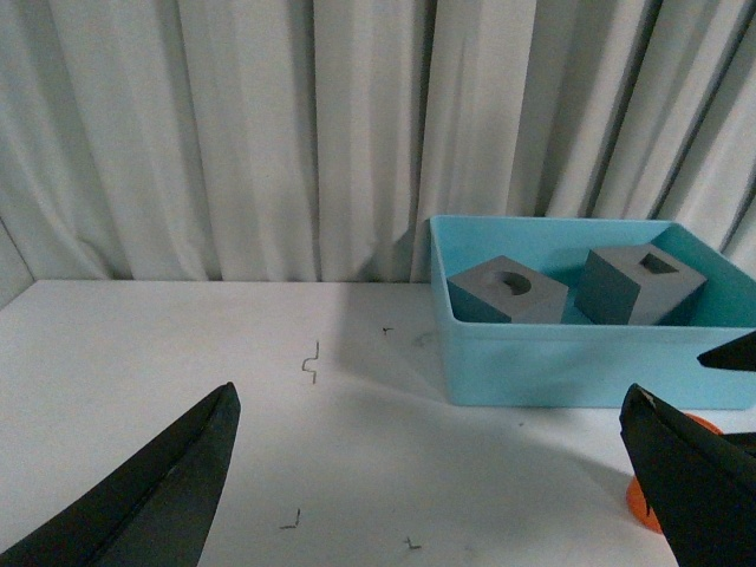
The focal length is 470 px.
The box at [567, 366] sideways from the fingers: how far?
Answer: Best guess: 162 millimeters right.
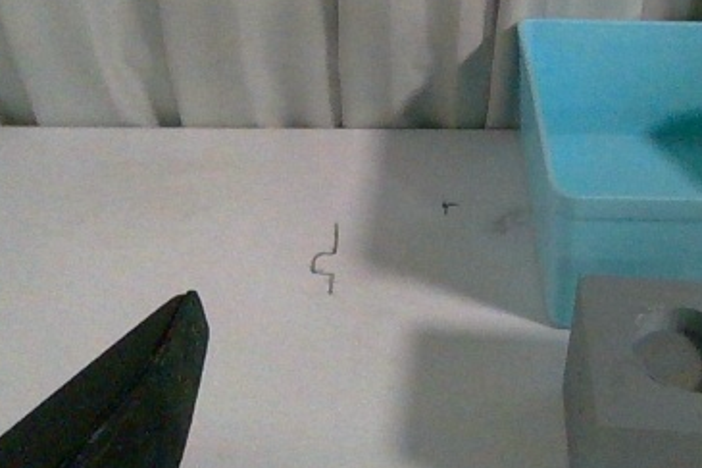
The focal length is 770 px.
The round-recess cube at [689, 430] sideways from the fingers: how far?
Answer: Best guess: 91 millimeters right.
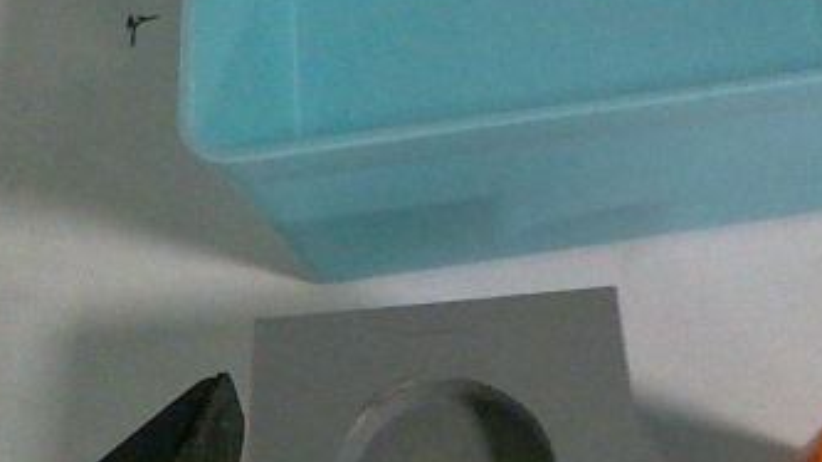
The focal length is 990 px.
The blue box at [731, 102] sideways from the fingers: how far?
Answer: Best guess: 42 millimeters right.
